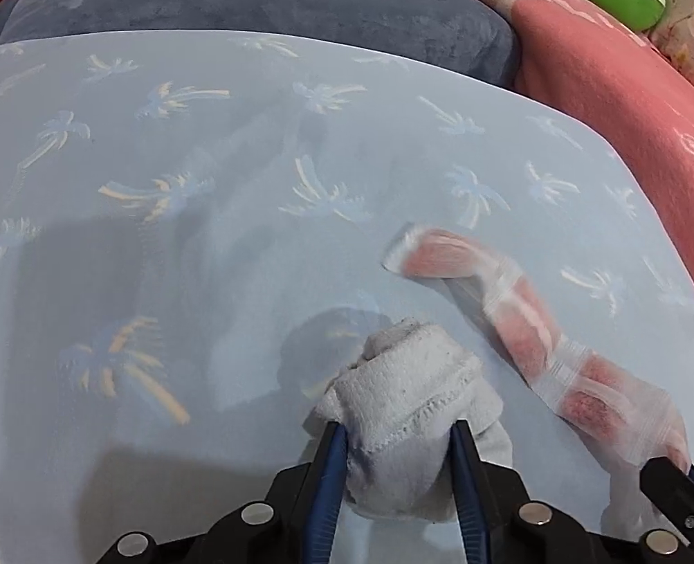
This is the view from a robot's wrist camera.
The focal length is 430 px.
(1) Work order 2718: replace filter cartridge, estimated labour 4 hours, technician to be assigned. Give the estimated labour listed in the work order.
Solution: 4 hours
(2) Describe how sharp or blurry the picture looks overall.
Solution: The picture is a little soft but clear enough to make out the main objects.
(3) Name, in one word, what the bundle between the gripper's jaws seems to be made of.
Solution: Fabric
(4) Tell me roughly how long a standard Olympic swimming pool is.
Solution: An Olympic swimming pool is 50 metres long.
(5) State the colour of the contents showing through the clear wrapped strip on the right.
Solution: Pinkish red
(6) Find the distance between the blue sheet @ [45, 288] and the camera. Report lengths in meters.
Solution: 0.145 metres
